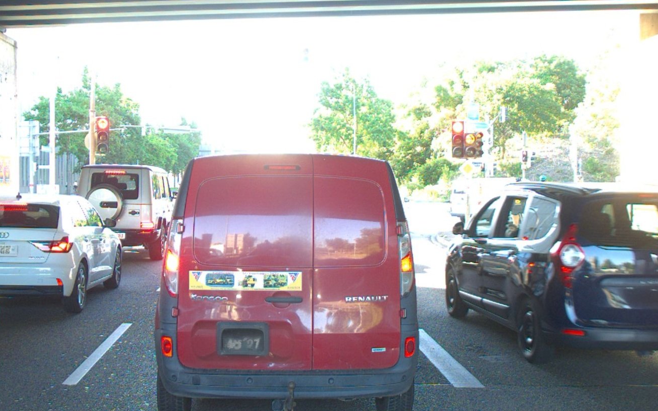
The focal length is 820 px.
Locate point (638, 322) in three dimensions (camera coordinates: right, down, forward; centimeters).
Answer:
(250, 91, 675)

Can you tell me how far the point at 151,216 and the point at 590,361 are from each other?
11265 millimetres

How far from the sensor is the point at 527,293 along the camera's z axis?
7670mm

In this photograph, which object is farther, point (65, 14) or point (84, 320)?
point (65, 14)

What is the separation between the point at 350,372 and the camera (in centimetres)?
504

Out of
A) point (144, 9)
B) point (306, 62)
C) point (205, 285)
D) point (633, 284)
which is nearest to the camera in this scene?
point (205, 285)

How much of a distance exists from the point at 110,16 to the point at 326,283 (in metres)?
14.8

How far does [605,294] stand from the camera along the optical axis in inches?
267

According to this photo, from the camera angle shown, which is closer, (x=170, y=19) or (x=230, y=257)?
(x=230, y=257)

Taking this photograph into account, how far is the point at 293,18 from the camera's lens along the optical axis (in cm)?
1892

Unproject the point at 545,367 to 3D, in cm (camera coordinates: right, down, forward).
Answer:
(194, 139, 745)

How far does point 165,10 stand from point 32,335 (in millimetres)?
11063

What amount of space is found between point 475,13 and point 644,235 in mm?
12529

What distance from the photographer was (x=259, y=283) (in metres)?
5.06

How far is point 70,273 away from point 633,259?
626cm

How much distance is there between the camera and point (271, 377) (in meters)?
5.02

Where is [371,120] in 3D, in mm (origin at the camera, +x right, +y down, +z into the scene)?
(3636, -6939, 70090)

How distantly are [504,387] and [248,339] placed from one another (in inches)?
100

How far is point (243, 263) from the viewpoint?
5035mm

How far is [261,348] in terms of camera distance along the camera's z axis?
197 inches

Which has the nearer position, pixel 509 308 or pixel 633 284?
pixel 633 284

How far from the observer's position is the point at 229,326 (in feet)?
16.5

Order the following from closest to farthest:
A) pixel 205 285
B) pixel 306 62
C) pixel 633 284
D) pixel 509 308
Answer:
pixel 205 285 → pixel 633 284 → pixel 509 308 → pixel 306 62
